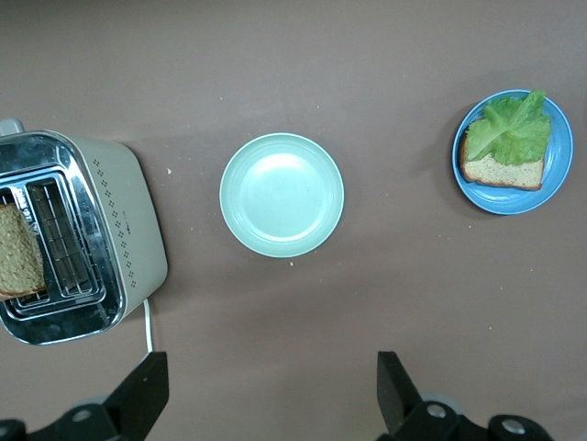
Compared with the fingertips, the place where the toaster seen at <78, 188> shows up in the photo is higher.
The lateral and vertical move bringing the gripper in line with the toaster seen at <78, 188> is 9.4 inches to the left and 3.2 inches up.
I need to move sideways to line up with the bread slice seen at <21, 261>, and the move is 12.2 inches to the left.
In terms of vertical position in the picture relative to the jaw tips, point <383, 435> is further down.
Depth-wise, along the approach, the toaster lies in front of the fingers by 9.7 inches.
